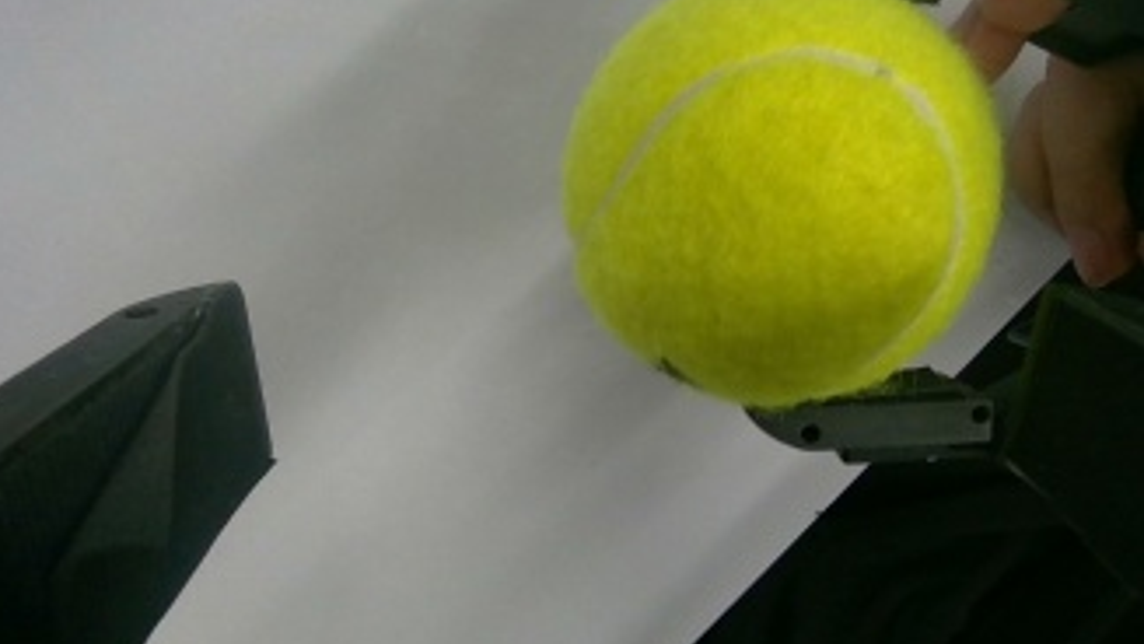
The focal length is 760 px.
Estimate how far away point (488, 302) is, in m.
0.200
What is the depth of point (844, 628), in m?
0.304
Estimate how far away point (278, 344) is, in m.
0.187
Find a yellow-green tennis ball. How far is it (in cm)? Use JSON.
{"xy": [781, 155], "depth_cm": 9.3}
